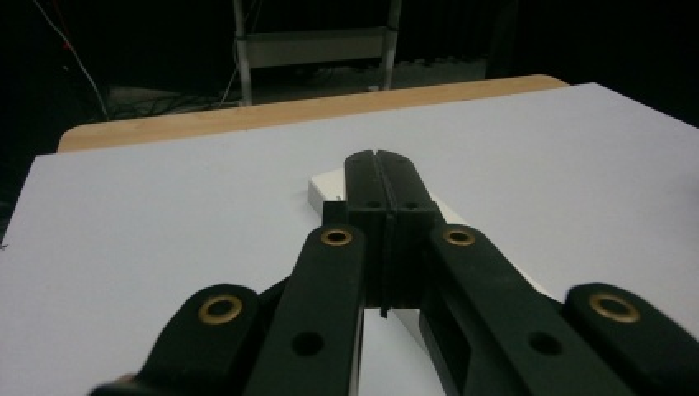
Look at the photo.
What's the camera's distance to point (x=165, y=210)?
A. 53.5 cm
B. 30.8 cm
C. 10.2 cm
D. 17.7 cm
B
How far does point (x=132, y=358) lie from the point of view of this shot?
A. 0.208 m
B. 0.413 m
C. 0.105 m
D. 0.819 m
A
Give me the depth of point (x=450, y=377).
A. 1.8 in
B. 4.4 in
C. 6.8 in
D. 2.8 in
D
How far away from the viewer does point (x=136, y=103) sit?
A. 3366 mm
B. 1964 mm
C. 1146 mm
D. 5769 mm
B
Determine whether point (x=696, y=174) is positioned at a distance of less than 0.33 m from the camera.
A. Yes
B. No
B
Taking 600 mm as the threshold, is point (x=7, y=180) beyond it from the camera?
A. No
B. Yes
B
